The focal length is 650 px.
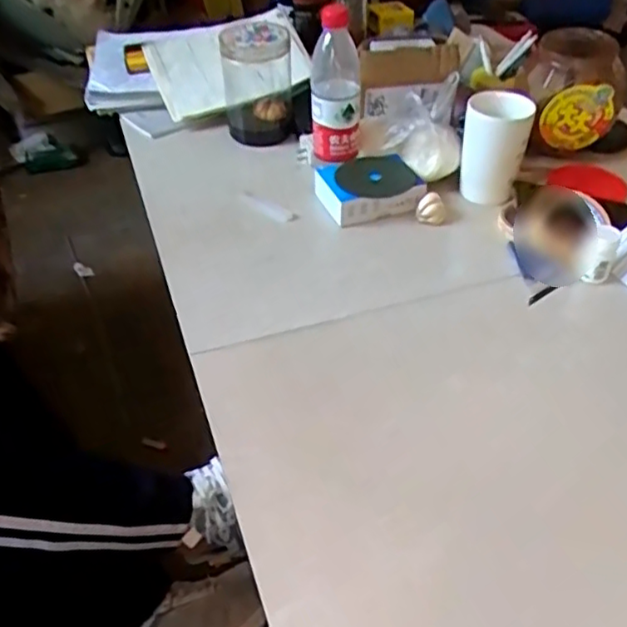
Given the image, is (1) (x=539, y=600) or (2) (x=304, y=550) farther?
(2) (x=304, y=550)

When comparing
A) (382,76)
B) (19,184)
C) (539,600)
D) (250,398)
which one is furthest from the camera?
(19,184)

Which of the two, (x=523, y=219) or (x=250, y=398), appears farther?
(x=523, y=219)

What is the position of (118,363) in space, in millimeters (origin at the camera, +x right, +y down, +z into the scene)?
(-370, 95, 1241)

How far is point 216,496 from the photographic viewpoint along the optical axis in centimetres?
72.2

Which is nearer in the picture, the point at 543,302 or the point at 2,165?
the point at 543,302

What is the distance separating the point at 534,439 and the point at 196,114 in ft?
2.477

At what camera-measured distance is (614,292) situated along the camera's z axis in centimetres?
72.5

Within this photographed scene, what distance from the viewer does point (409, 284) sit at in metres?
0.779

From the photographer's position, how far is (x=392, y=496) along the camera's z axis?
1.746ft

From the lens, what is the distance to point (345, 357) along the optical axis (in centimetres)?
63.7

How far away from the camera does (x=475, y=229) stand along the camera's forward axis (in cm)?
83.1

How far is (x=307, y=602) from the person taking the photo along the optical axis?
47.7 centimetres

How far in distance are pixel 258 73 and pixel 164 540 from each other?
64.2cm

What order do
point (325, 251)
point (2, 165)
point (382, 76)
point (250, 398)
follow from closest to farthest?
1. point (250, 398)
2. point (325, 251)
3. point (382, 76)
4. point (2, 165)

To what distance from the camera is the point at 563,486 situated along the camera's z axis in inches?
20.83

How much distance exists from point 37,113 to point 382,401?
1.598 metres

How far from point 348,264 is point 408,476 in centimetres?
31.1

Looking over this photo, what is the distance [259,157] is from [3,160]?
1431mm

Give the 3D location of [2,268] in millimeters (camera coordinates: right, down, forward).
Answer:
(-513, -75, 1081)

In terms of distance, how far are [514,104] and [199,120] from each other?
19.78 inches

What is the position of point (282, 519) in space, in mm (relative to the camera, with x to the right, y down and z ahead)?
(-25, 166, 527)

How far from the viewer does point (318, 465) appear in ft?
1.844
